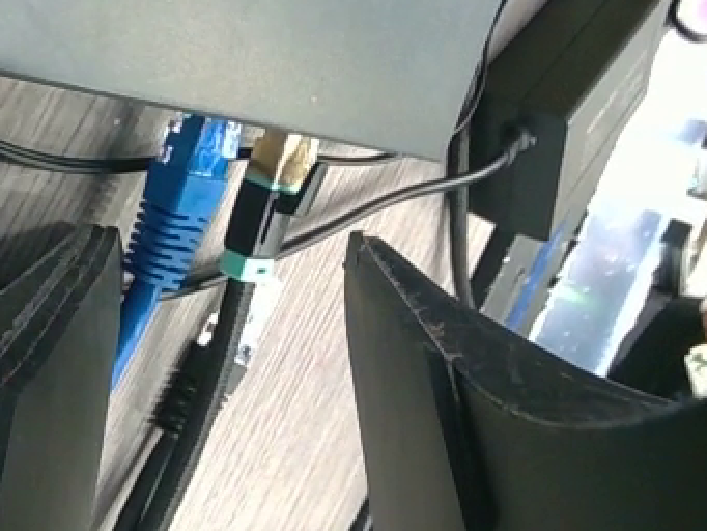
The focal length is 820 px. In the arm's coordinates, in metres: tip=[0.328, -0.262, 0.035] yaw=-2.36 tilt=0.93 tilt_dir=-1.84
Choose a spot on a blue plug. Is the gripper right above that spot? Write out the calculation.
Blue plug: at (183, 173)
Going straight down, the gripper lands at: (205, 234)
Error right in the image ≈ -0.005 m
Error up in the image ≈ 0.015 m
Image right, in the arm's axes = (cos(yaw), sin(yaw)) = (cos(-2.36), sin(-2.36)) = (-0.710, -0.704)
Image up, in the arm's axes = (-sin(yaw), cos(yaw)) = (0.704, -0.710)
Move = error right × image right + error up × image up = -0.005 × (-0.710, -0.704) + 0.015 × (0.704, -0.710) = (0.014, -0.007) m
Goal = tip + move = (0.328, -0.262) + (0.014, -0.007) = (0.342, -0.269) m
Distance to move = √(0.014² + (-0.007)²) = 0.016 m
Lined up (within 0.02 m)? 0.016 < 0.02, so yes
